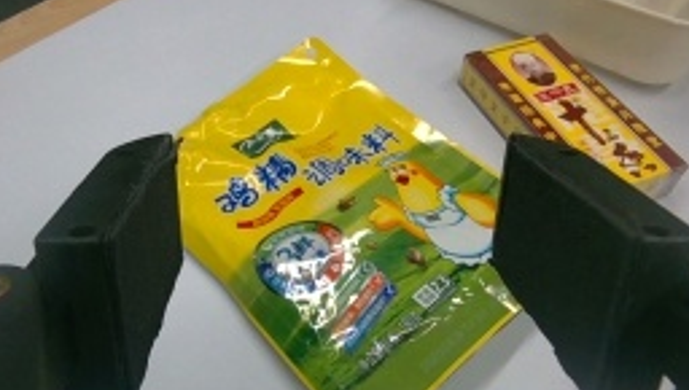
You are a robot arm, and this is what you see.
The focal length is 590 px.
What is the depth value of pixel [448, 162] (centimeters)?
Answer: About 31.3 cm.
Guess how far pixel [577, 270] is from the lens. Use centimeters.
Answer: 8.7 cm.
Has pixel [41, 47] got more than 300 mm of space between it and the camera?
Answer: yes
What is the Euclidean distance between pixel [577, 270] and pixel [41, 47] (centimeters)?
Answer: Around 40.1 cm.
